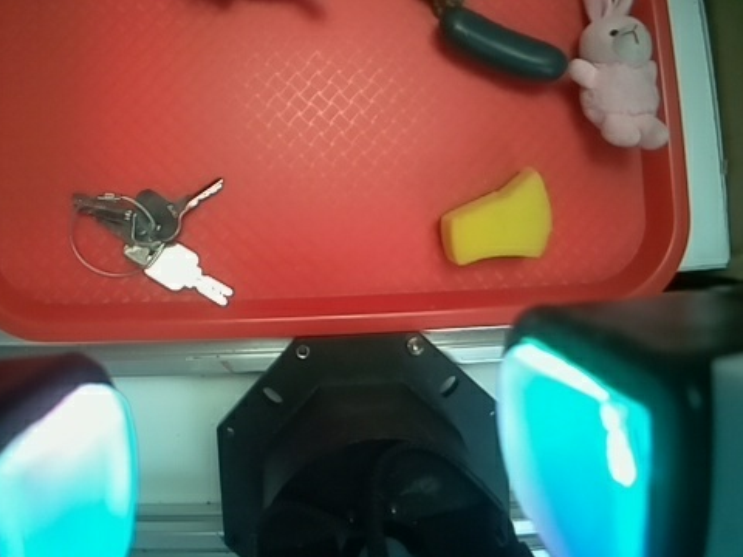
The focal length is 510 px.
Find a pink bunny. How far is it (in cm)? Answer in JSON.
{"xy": [618, 67], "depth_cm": 26.9}
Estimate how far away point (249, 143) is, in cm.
28.8
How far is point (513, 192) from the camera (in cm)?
27.1
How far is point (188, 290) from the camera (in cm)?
28.1
